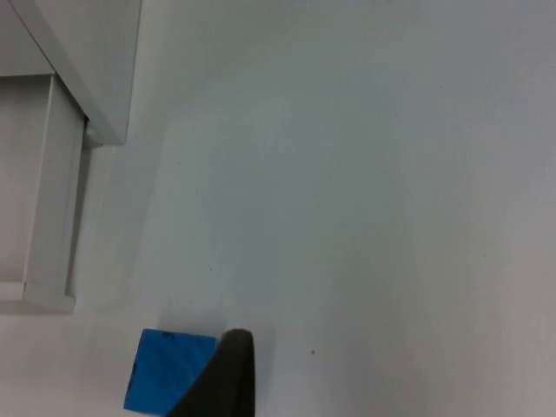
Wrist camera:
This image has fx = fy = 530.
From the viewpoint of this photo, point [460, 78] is 47 centimeters away.
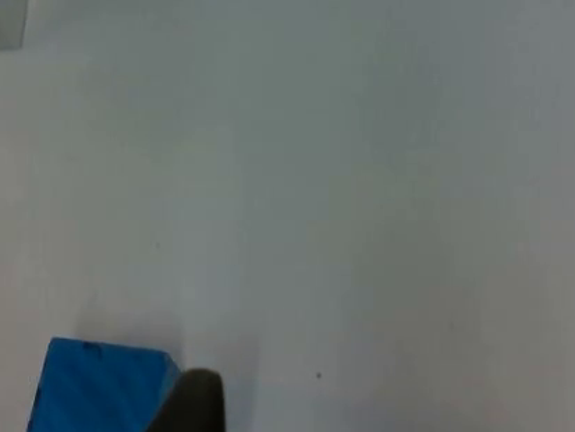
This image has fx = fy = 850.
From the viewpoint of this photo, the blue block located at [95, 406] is 34 centimeters away.
